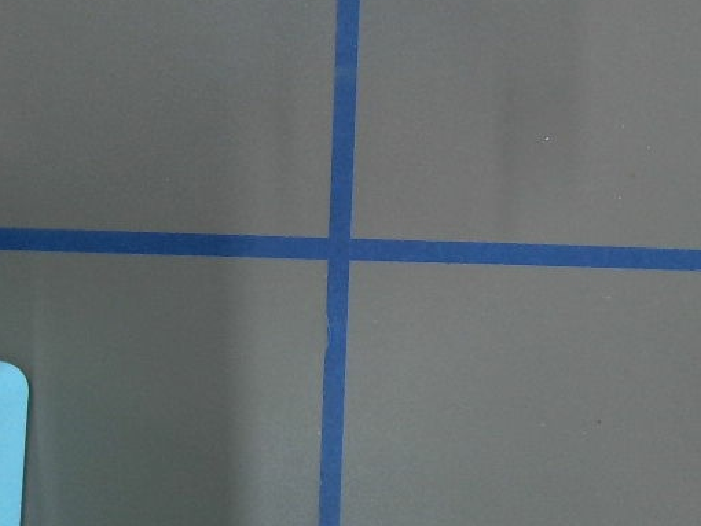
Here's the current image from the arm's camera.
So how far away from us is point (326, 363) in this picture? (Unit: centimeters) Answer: around 29.7 centimeters
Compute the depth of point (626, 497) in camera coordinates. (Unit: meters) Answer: around 0.307 meters
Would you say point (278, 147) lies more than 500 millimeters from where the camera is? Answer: no
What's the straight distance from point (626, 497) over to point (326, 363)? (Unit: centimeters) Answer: around 16.0 centimeters
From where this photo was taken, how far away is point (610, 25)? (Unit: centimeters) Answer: around 28.0 centimeters
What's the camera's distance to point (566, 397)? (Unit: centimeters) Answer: around 30.1 centimeters
